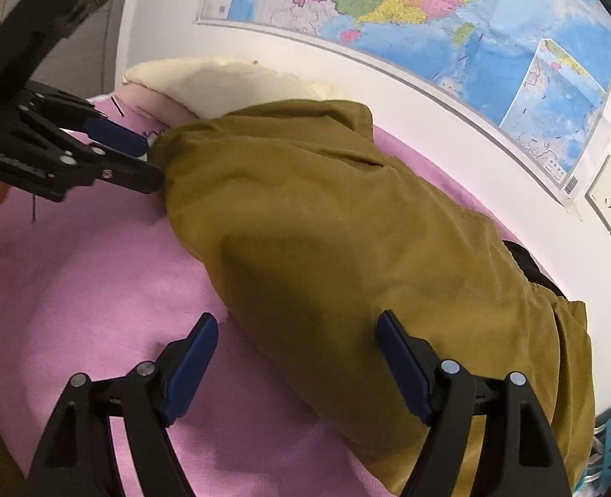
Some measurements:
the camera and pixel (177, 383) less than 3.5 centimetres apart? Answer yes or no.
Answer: No.
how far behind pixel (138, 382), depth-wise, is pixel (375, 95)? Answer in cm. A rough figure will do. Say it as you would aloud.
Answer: Twenty-six centimetres.
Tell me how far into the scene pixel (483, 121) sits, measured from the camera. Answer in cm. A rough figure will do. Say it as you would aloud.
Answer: Twenty-four centimetres.
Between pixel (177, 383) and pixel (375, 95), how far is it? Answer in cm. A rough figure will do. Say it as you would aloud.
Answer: Thirty-nine centimetres.
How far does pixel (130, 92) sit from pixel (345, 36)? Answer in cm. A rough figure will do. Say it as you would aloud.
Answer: Thirty-four centimetres.
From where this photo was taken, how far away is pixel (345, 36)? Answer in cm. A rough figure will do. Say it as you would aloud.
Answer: Thirty centimetres.
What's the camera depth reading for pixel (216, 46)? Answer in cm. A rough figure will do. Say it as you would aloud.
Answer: Forty-four centimetres.
